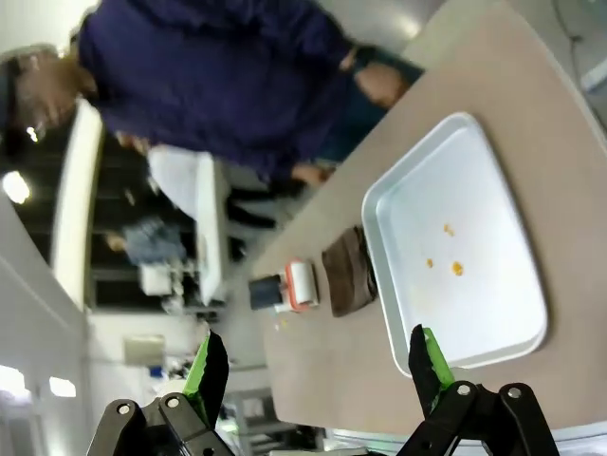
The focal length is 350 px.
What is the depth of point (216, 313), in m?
5.469
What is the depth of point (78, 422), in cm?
355.6
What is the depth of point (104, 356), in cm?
495.7
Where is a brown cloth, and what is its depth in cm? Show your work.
Position in the image: (353, 287)
Edge pixels: (340, 238), (357, 310)
Size in pixels = sqrt((357 - 340)**2 + (310 - 238)**2) = 74 px
Actual size ~ 16.6 cm
Distance = focal length * actual size / size in pixels = 350 * 16.6 / 74 = 78.5 cm
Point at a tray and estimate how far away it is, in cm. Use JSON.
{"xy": [450, 251], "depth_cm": 50.4}
